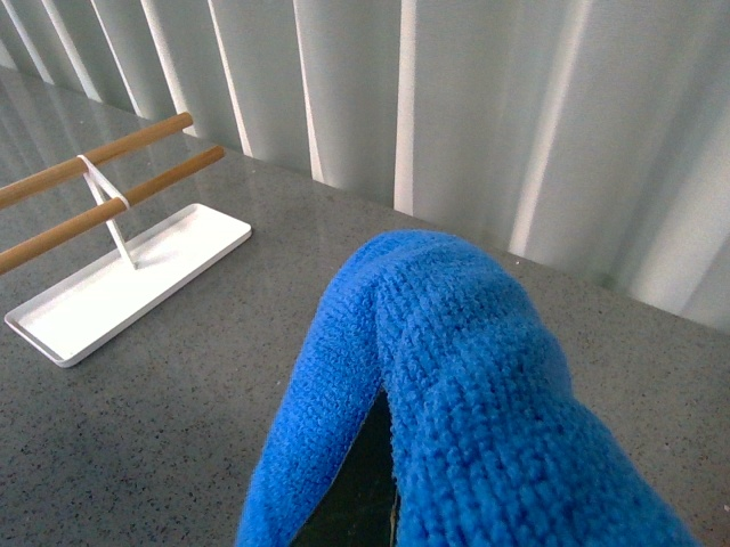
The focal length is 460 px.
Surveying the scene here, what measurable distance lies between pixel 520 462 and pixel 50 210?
2.309 ft

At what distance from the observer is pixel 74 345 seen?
16.58 inches

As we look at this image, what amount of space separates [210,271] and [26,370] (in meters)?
0.189

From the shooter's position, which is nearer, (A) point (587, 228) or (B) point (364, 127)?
(A) point (587, 228)

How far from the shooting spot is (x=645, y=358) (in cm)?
40.6

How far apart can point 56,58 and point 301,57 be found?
2.203 ft

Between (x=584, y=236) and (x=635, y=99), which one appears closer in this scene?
(x=635, y=99)

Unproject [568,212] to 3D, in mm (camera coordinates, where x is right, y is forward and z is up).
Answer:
(213, 473, 70)

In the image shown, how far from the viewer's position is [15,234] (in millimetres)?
561

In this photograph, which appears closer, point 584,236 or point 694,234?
point 694,234

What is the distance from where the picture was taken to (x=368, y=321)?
0.310 feet

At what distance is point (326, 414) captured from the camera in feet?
0.314

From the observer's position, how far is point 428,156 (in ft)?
1.745

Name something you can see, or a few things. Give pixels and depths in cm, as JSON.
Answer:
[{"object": "towel", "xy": [456, 388], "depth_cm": 6.7}, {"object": "rack", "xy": [108, 268], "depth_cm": 50.5}]

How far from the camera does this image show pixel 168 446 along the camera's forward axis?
1.140 ft

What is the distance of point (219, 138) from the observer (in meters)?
0.749

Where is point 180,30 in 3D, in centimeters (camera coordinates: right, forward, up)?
(-26.2, 63.8, 35.4)

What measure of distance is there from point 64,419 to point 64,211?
34.1 cm
